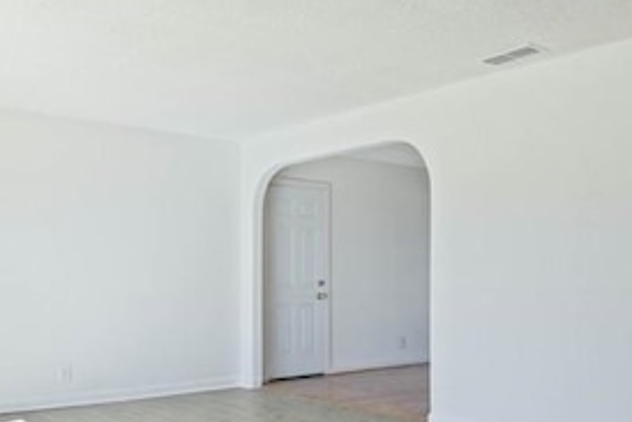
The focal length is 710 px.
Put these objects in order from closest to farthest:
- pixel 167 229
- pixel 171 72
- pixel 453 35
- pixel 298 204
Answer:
pixel 453 35 < pixel 171 72 < pixel 167 229 < pixel 298 204

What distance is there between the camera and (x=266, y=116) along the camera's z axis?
6.30m

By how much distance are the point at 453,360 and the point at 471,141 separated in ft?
5.17

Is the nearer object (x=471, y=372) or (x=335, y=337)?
(x=471, y=372)

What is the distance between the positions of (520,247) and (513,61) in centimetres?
120

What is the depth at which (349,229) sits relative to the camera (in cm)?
859

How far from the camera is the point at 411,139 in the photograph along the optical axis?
555 centimetres

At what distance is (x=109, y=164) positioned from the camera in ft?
21.5

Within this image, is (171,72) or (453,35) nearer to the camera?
(453,35)

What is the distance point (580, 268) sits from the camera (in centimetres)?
437

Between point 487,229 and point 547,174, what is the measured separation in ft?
1.87

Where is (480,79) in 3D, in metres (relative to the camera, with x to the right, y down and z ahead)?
(1.15, -0.89, 5.03)

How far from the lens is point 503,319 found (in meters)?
4.76

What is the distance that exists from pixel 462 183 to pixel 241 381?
134 inches

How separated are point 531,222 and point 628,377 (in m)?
1.15

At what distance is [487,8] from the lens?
3787 mm

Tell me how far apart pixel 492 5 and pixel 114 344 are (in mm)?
4441

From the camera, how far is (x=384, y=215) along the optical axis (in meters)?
8.99

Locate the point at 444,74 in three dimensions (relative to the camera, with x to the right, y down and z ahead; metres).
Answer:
(0.88, -0.92, 4.99)

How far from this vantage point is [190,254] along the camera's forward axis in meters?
6.99

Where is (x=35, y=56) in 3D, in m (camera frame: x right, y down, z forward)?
(-1.76, -0.95, 4.61)

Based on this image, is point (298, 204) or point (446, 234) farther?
point (298, 204)

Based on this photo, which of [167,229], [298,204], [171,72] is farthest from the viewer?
[298,204]
